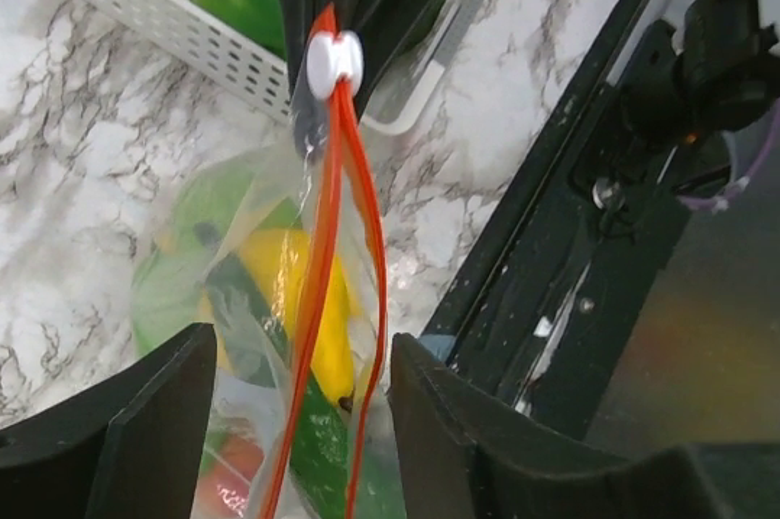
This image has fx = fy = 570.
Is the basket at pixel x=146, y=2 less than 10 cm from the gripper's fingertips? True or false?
False

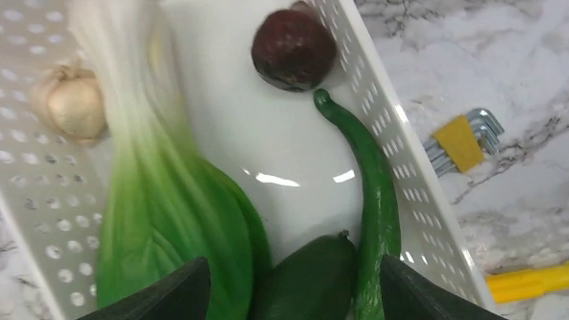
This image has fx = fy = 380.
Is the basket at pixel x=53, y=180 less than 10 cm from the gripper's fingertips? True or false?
False

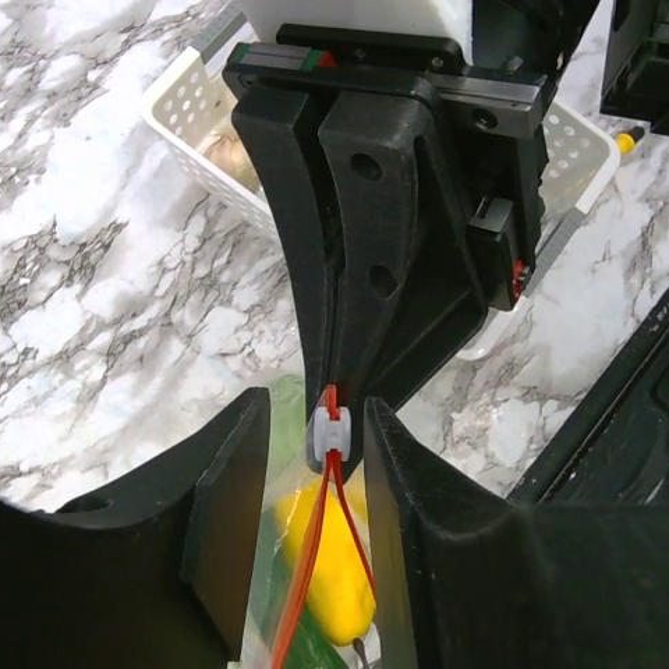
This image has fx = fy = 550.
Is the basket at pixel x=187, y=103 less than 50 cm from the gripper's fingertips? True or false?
True

